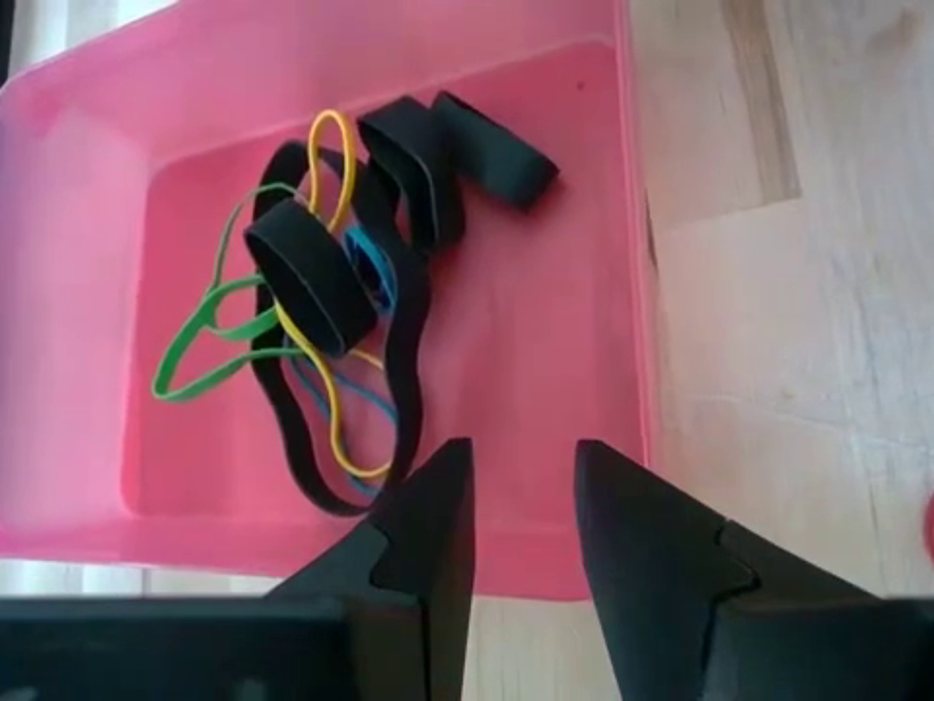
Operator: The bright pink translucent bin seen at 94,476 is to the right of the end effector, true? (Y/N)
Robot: N
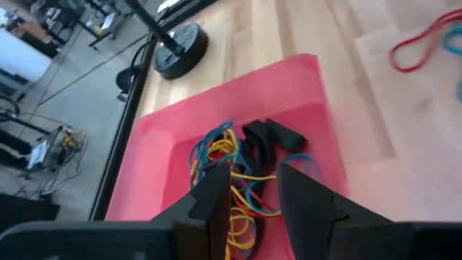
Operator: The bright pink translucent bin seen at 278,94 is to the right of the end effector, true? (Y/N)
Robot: Y
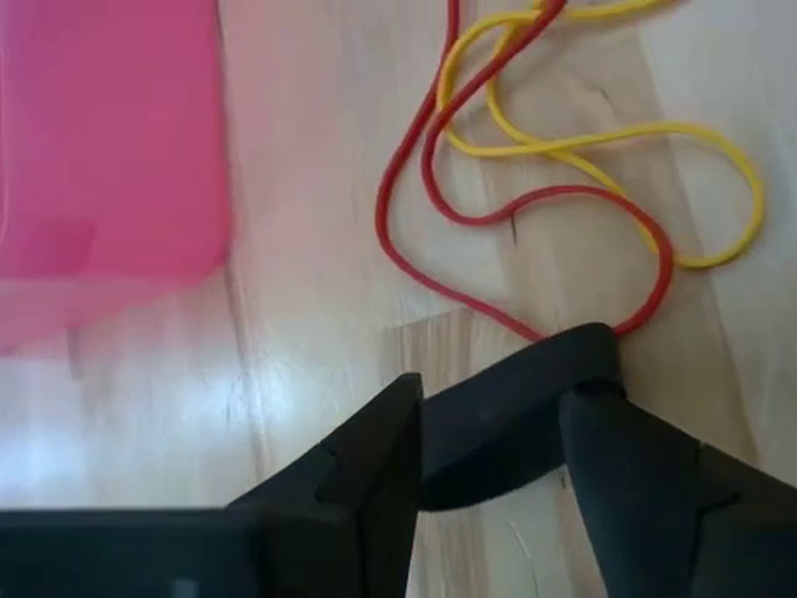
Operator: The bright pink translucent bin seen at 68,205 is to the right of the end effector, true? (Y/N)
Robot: N
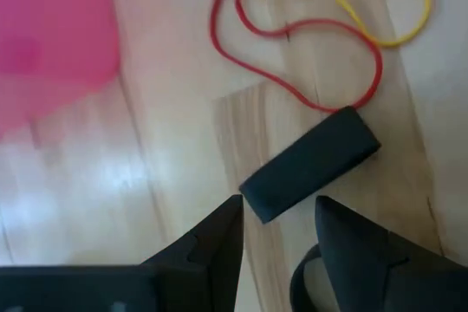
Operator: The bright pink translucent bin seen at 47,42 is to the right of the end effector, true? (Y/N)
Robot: N
